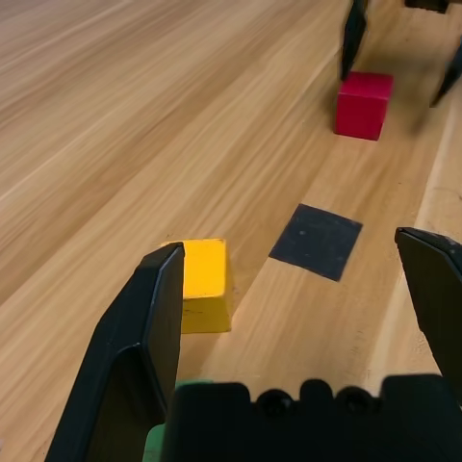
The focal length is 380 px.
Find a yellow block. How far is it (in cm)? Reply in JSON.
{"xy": [202, 284], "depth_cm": 20.4}
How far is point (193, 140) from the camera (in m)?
0.35
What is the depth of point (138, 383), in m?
0.08
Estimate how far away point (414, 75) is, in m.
0.40
